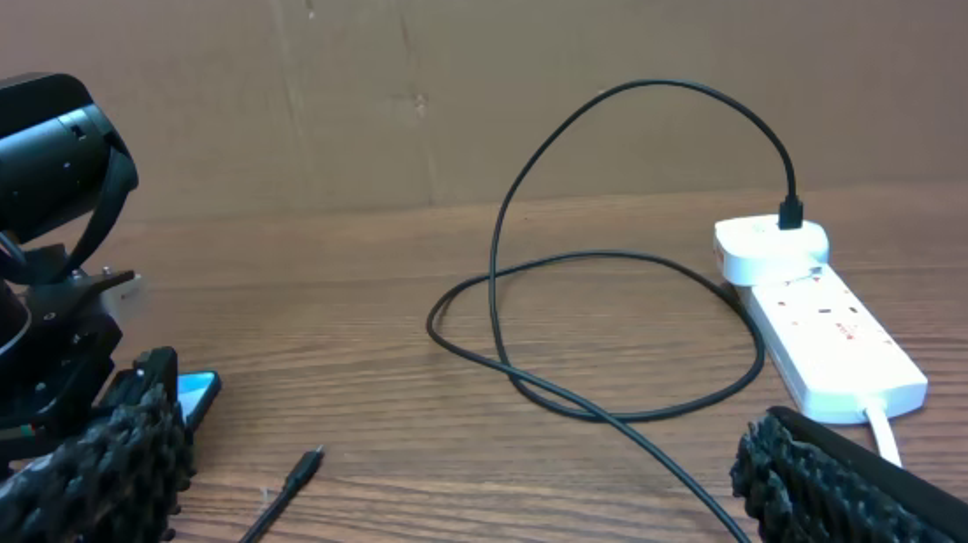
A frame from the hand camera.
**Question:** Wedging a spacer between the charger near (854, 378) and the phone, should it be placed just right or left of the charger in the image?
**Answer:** left

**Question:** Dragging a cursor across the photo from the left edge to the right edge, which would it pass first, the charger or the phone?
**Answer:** the phone

